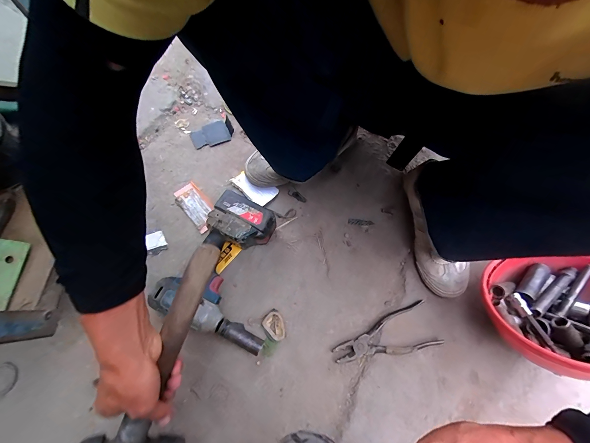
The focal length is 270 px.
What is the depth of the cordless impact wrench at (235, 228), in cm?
48.8
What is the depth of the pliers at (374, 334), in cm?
49.0
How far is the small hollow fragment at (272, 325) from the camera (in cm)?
48.4
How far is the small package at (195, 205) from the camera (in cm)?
56.4
